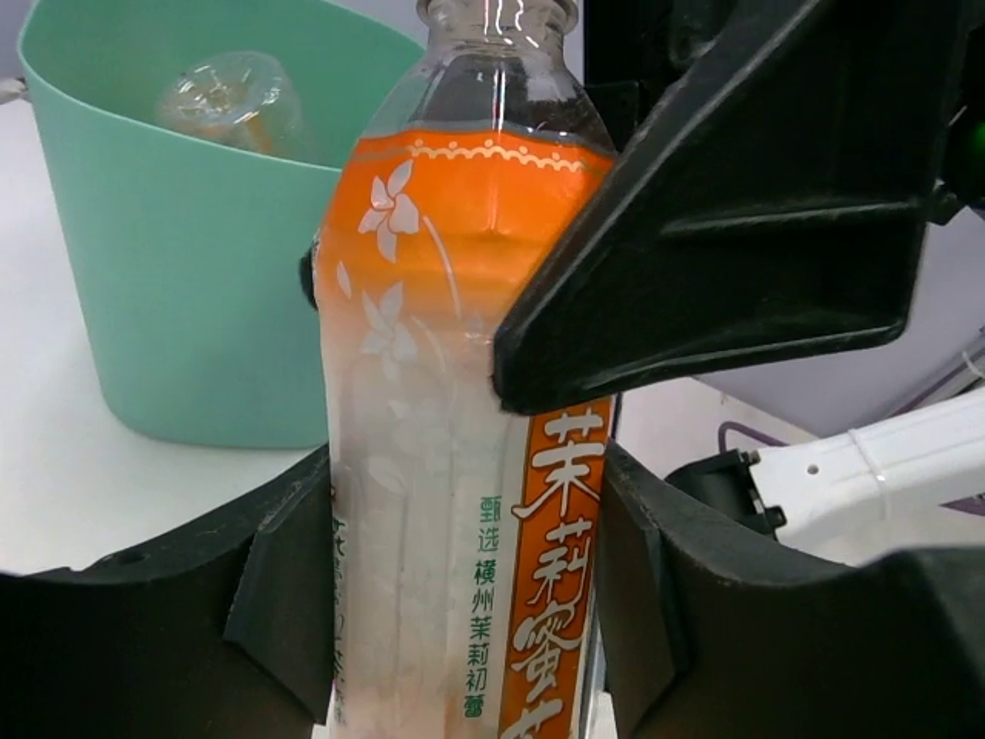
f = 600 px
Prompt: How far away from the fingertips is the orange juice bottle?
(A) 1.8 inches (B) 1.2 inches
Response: A

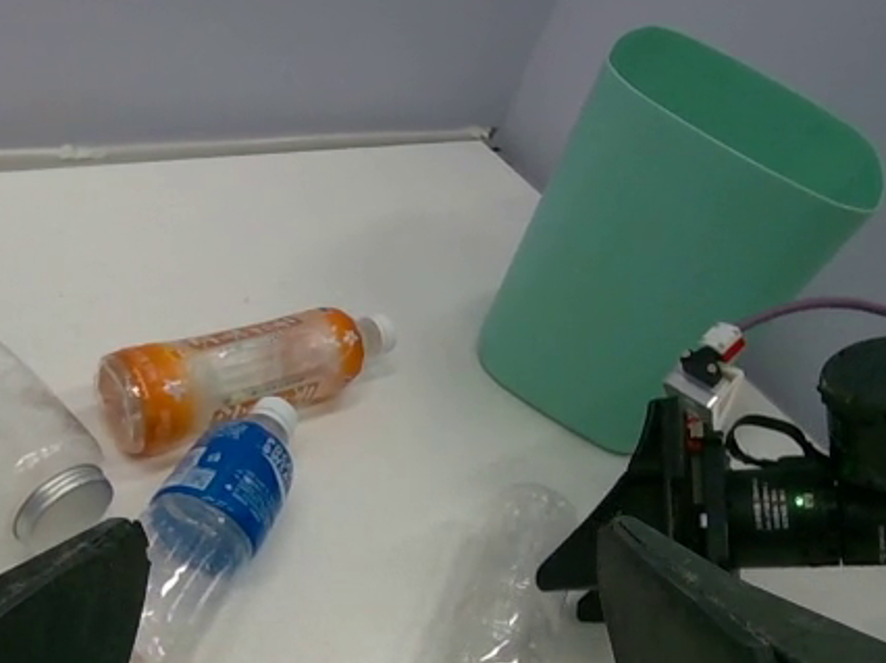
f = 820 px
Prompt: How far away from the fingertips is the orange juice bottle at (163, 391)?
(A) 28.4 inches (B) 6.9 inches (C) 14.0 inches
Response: C

